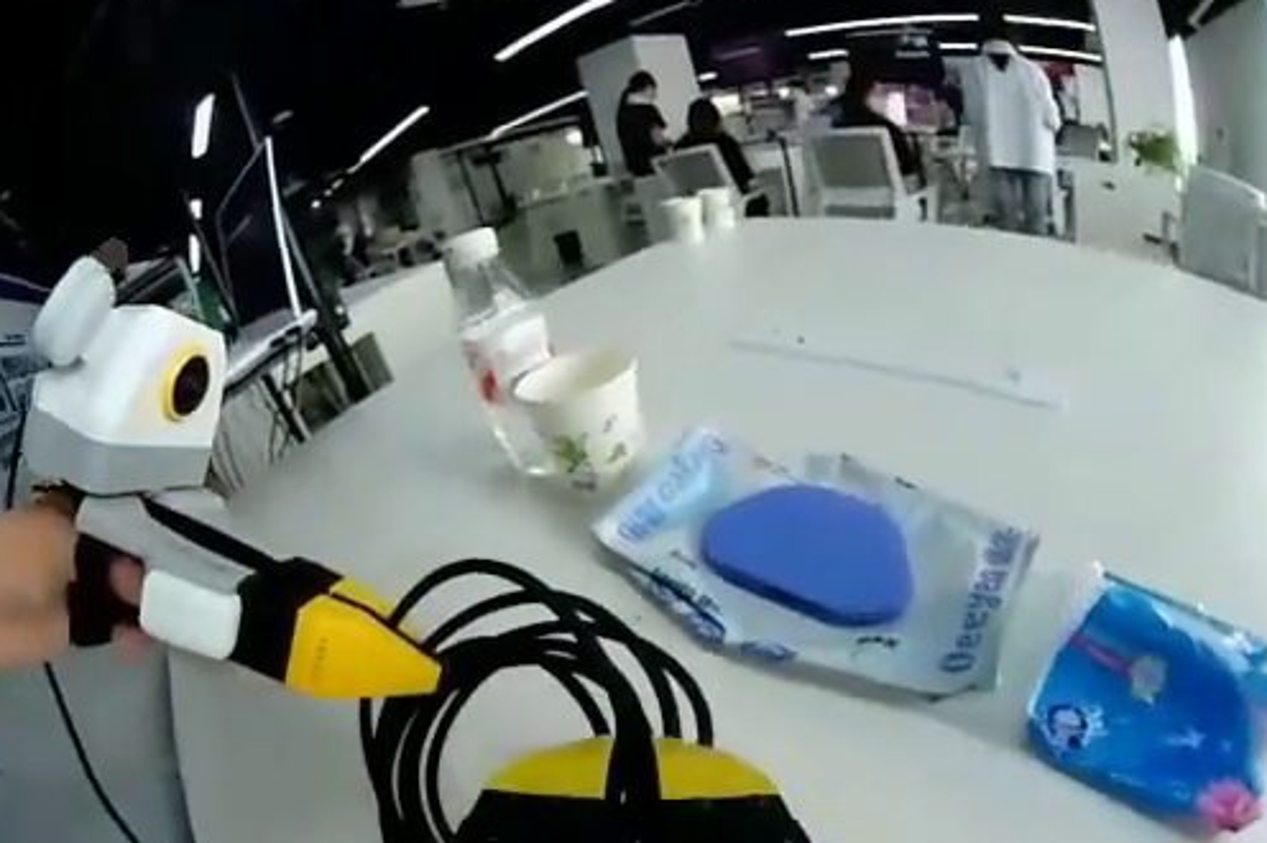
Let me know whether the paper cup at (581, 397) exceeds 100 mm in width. No
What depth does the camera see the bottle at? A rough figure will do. Close to 320 mm.
